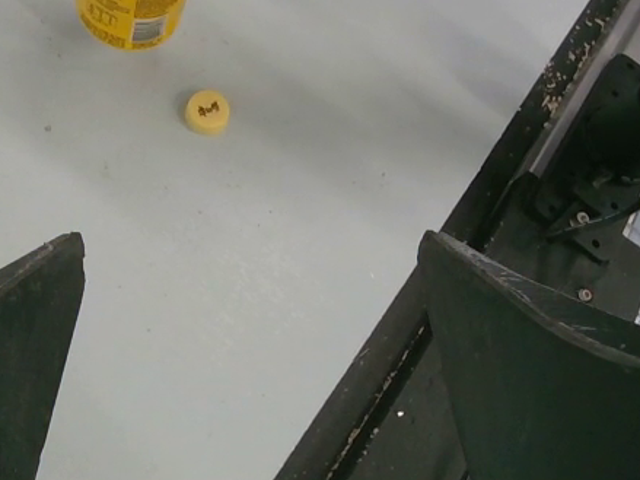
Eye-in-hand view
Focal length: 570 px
If the yellow cap seen at 206,110 were pushed sideways toward the image's middle, would it go right or left? -> right
Suppose I mirror this picture across its horizontal axis. Would the yellow cap seen at 206,110 then appear on the left or right? -> left
